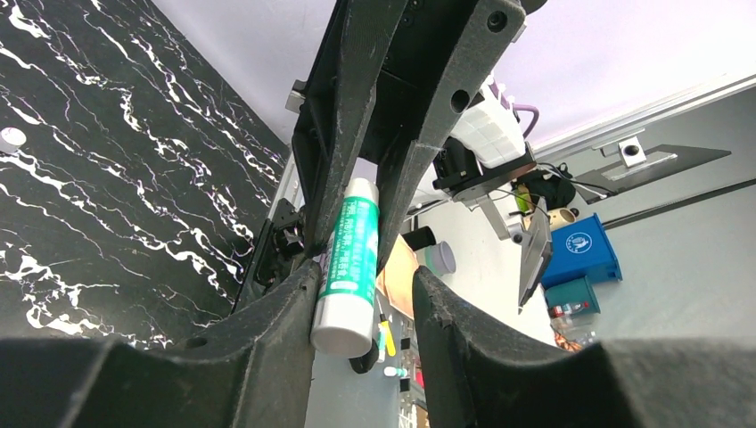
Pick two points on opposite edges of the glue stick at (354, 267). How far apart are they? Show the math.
Real size ≈ 1.9 cm
Edges: (323, 263), (375, 270)
Apparent size = √((375 − 323)² + (270 − 263)²) = 52 px
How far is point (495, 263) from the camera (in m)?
2.871
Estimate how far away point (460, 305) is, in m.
0.096
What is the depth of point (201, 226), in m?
0.589
